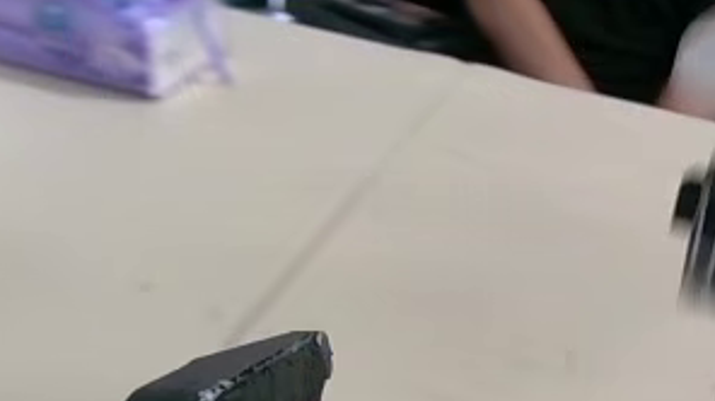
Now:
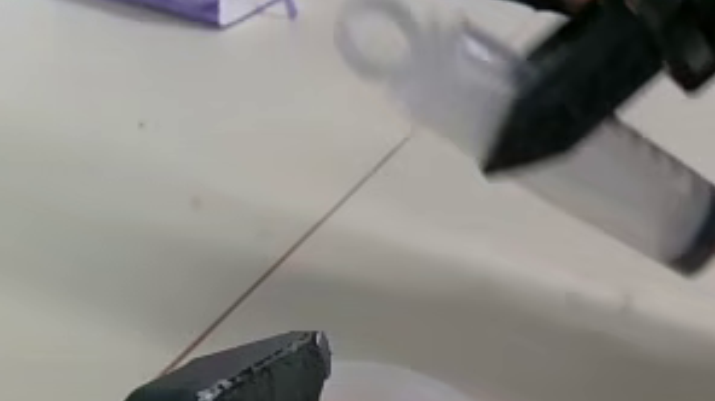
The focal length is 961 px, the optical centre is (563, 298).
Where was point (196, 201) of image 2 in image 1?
[145, 287]
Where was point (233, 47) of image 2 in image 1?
[168, 118]
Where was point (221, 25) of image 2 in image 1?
[153, 96]
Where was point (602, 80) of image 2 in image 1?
moved
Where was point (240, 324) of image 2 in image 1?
out of view
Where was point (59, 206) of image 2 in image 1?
[8, 301]
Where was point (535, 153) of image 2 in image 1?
moved
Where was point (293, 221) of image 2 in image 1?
[242, 301]
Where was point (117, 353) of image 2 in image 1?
out of view
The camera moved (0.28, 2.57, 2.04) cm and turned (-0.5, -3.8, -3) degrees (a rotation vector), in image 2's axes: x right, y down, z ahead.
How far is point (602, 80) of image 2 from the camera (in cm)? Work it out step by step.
Match in image 1: it moved, so can't triangulate
Estimated depth ~ 27.7 cm
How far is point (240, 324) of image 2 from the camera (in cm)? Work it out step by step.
Match in image 1: out of view, so can't triangulate
Estimated depth ~ 36.3 cm
